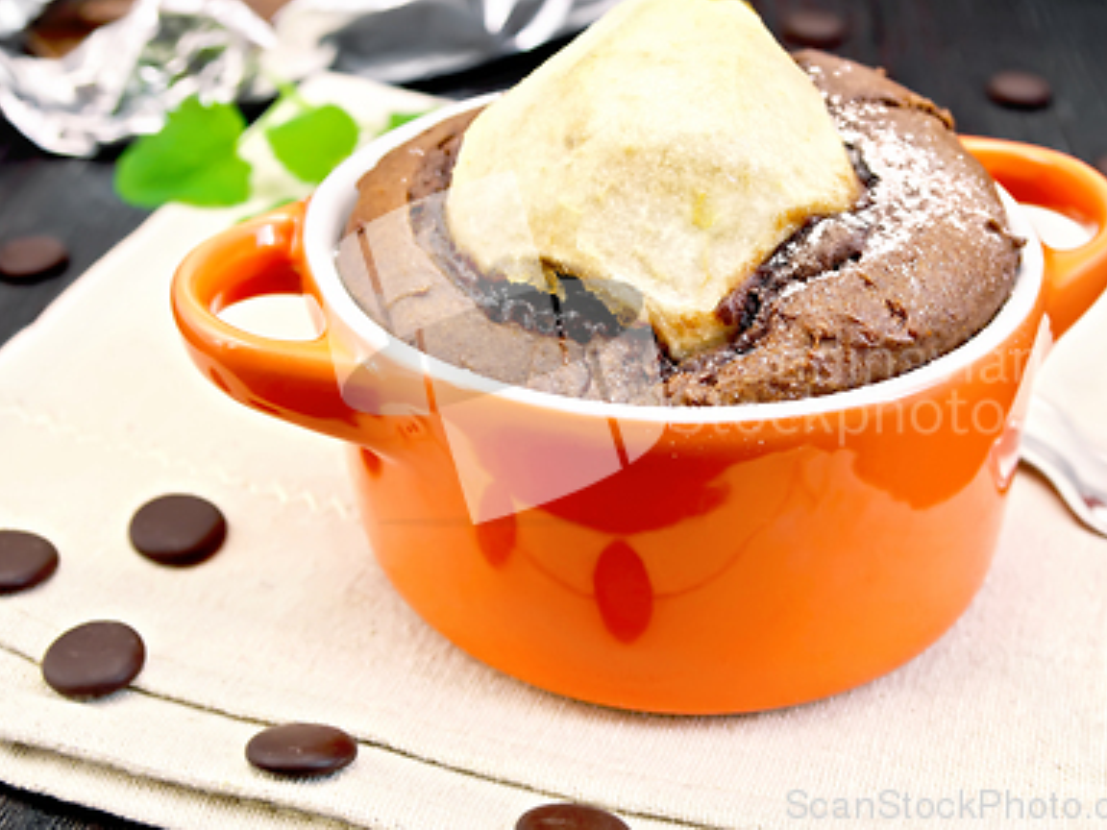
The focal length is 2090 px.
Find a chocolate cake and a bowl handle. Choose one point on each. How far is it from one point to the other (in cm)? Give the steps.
Chocolate cake: at (776, 312), depth ≈ 28.1 cm
Bowl handle: at (255, 355), depth ≈ 28.4 cm
Gap across the image ≈ 7.1 cm
Depth gap = 28.4 − 28.1 = 0.3 cm
Total distance = √(gap across the image² + depth gap²) = √(7.1² + 0.3²) = 7.1 cm
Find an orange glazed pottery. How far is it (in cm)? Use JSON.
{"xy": [667, 485], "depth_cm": 27.3}
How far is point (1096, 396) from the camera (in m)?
0.370
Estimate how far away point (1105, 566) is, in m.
0.328
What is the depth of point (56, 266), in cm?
41.8
